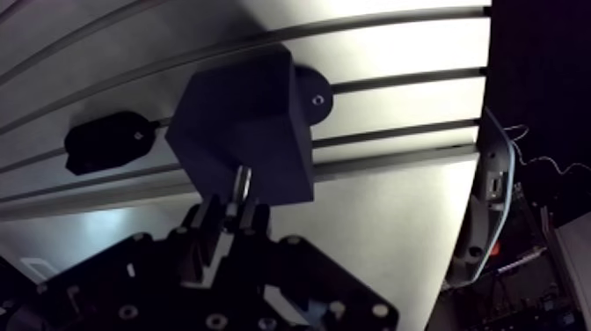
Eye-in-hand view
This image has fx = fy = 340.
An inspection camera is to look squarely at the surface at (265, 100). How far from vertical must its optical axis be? 85 degrees
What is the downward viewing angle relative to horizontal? 48 degrees
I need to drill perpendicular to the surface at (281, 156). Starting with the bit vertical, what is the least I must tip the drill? 2 degrees
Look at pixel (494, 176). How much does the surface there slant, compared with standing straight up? 66 degrees
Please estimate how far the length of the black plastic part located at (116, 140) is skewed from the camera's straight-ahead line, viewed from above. 77 degrees
